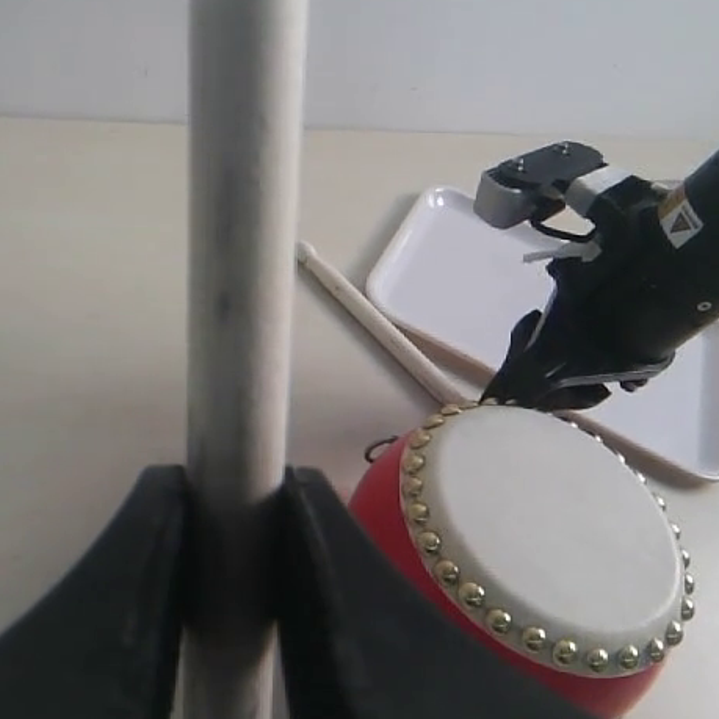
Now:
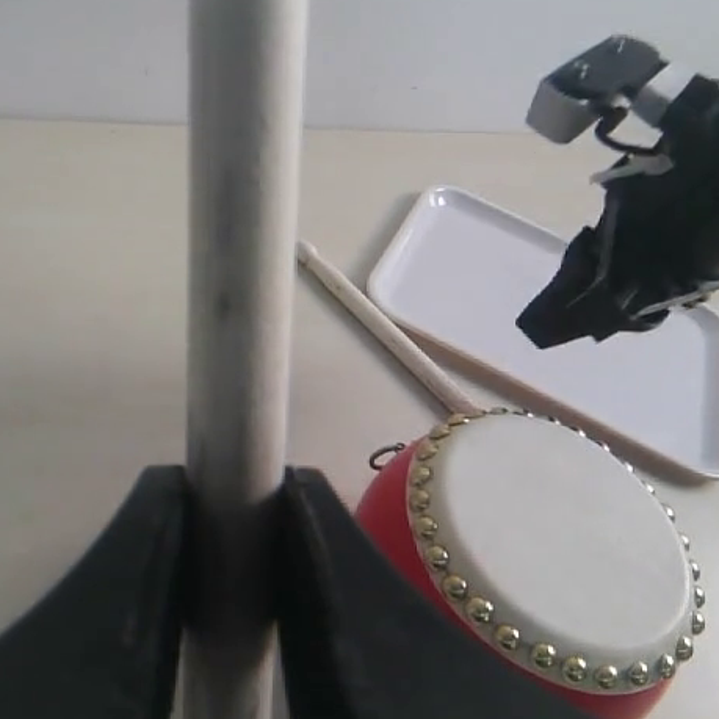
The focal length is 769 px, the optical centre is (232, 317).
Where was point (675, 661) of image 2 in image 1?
[666, 646]
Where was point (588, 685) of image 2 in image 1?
[578, 667]
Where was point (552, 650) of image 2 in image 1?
[542, 634]
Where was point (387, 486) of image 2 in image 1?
[380, 475]
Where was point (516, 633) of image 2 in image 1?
[507, 617]
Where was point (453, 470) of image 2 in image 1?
[446, 458]
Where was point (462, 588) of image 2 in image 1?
[454, 572]
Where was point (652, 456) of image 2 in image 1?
[648, 456]
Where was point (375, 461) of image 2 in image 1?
[370, 454]
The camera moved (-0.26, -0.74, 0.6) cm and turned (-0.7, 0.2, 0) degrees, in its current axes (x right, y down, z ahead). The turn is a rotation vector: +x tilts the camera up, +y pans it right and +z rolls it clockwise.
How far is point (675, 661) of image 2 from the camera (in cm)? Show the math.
Same point in image 1: (666, 646)
Lens distortion: small
Without the rotation = (666, 646) rotated by (0.7, -0.2, 0) degrees = (660, 634)
Shift in y = 634 - 661 = -27 px
Pixels from centre = 634 - 317 = 317 px
Depth = (focal length · move down - pixels from centre · move ahead) / shift = (769 · (-0.74) - 317 · 0.6) / (-27) = (-569.06 - 190.2) / (-27) = -759.26 / (-27) = 28.1 cm
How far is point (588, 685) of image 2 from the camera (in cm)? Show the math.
Same point in image 1: (578, 667)
Lens distortion: small
Without the rotation = (578, 667) rotated by (0.7, -0.2, 0) degrees = (573, 655)
Shift in y = 655 - 685 = -30 px
Pixels from centre = 655 - 317 = 338 px
Depth = (focal length · move down - pixels from centre · move ahead) / shift = (769 · (-0.74) - 338 · 0.6) / (-30) = (-569.06 - 202.8) / (-30) = -771.86 / (-30) = 25.7 cm
